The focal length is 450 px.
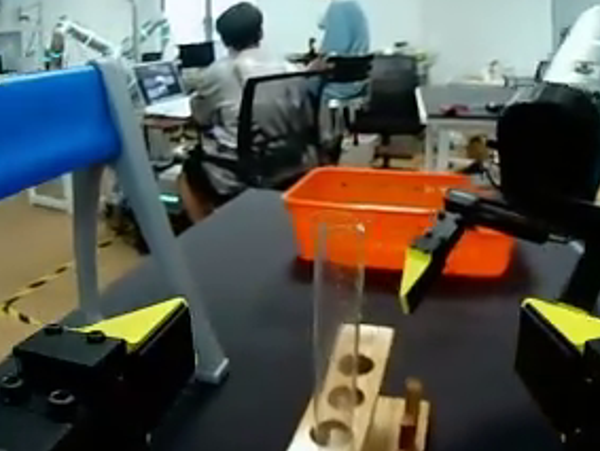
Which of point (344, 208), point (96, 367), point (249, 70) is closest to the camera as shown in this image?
point (96, 367)

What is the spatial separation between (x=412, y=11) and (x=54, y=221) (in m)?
4.245

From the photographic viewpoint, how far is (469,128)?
168.1cm

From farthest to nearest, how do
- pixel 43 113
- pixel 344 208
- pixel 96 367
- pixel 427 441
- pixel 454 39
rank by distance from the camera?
pixel 454 39 → pixel 344 208 → pixel 427 441 → pixel 43 113 → pixel 96 367

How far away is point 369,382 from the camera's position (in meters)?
0.258

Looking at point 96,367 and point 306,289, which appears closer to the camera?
point 96,367

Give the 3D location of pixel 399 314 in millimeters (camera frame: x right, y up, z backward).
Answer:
(103, -97, -468)

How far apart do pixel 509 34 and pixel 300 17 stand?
2.546m

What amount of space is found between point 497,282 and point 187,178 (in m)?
1.658

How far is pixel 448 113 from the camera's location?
1747mm

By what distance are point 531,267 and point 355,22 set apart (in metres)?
2.054

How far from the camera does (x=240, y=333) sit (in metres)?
0.450

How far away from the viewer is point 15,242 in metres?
2.418

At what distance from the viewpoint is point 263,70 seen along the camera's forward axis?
1.687m

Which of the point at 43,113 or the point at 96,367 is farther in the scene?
the point at 43,113

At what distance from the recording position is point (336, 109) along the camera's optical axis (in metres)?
2.455

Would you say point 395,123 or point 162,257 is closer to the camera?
point 162,257

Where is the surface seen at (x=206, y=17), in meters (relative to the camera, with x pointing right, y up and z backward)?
(-1.319, 2.725, -5.503)

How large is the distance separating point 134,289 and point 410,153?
3.636m

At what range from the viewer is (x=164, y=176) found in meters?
2.630

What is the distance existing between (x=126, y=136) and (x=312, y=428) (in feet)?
0.763

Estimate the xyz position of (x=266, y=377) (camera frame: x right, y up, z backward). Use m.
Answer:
(-0.032, -0.137, -0.385)

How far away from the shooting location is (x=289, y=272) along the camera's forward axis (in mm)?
564
